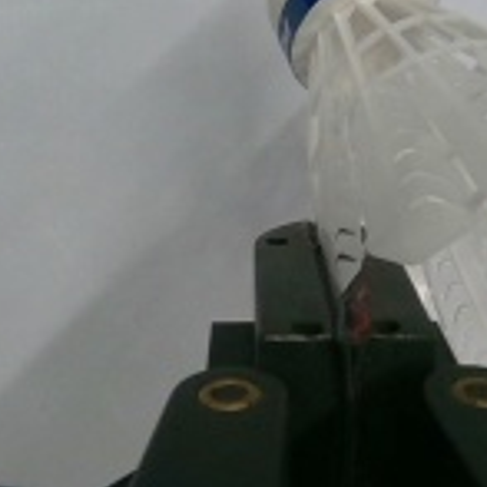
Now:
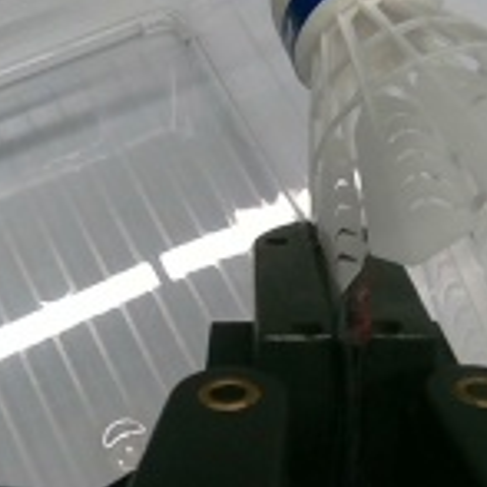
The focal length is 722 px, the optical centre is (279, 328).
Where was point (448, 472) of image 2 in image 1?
on the gripper
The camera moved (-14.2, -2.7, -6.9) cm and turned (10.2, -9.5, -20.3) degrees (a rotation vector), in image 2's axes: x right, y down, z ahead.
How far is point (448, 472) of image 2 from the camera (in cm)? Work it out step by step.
Same point in image 1: it moves with the camera, so can't triangulate
Depth ≈ 7.4 cm
